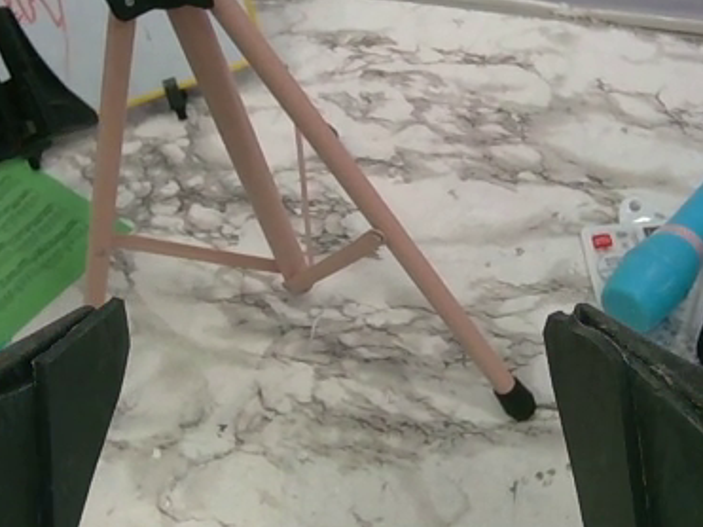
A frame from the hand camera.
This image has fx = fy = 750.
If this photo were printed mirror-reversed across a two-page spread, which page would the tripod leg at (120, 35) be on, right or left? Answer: right
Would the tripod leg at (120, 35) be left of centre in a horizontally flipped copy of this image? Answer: no
